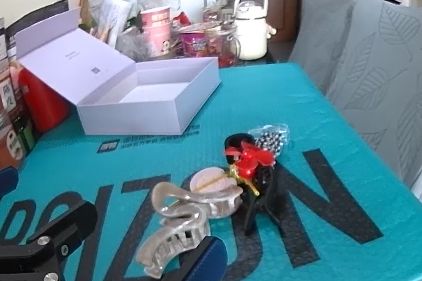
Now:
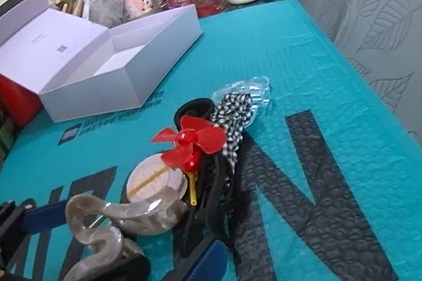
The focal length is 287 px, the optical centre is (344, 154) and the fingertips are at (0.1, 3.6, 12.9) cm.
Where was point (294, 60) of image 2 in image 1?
[302, 113]
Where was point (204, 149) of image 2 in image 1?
[263, 163]
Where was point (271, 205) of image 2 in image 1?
[301, 202]
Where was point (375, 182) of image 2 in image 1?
[367, 189]
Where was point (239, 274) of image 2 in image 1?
[285, 238]
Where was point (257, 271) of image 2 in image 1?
[298, 236]
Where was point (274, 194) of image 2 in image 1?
[302, 196]
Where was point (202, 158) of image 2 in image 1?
[259, 169]
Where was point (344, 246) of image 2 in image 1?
[351, 221]
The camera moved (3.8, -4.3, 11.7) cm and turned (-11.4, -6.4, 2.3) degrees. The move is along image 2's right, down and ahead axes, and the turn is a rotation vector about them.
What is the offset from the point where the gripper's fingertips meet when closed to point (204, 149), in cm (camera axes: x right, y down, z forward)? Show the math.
In image 1: (263, 163)
Lens distortion: too large to triangulate
Estimated depth ≈ 16.9 cm
Right of the camera ≈ -9.0 cm
Down from the camera ≈ -0.3 cm
From the fingertips = (right, down, depth) − fingertips = (-9.0, -0.3, 16.9) − (0.1, 3.6, 12.9) = (-9.1, -3.9, 4.0) cm
Between the fingers? no
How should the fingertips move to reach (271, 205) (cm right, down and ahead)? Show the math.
In image 1: (301, 202)
Lens distortion: small
With the camera's turn undone = (301, 202) rotated by (11.4, 6.4, -2.3) degrees = (335, 145)
Disparity in x = 335 − 271 = 64 px
Pixels from centre = 335 − 344 = -9 px
Depth = (focal length × move right − pixels from centre × move ahead) / disparity = (287 × 3.8 − (-9) × 11.7) / 64 = (1090.6 − (-105.3)) / 64 = 1195.9 / 64 = 18.7 cm
Right of the camera ≈ -5.0 cm
Down from the camera ≈ 3.5 cm
From the fingertips = (right, down, depth) − fingertips = (-5.0, 3.5, 18.7) − (0.1, 3.6, 12.9) = (-5.1, -0.1, 5.8) cm
Between the fingers? no
